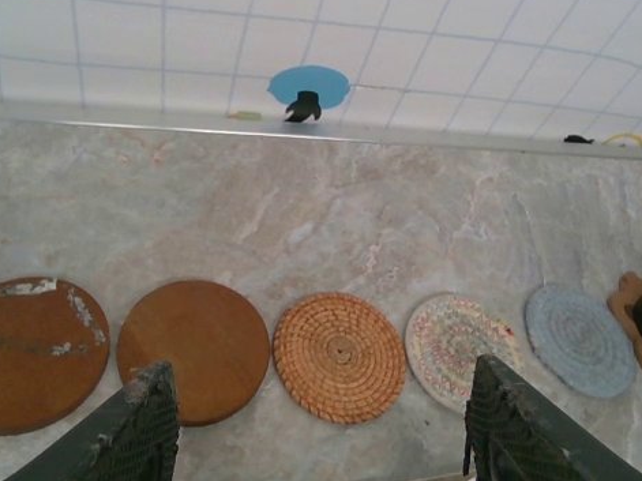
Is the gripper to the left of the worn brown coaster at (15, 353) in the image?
no
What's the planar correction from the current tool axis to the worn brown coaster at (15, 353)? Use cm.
20.2 cm to the left, then 17.8 cm down
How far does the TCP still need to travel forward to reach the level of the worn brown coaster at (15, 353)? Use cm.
19.6 cm
